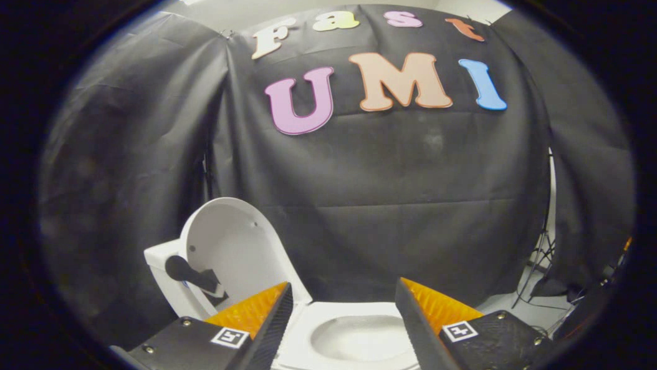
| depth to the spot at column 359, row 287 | 69 cm |
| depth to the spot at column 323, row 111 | 70 cm |
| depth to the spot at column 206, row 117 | 69 cm |
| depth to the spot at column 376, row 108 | 64 cm |
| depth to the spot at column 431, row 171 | 61 cm |
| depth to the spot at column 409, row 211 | 63 cm |
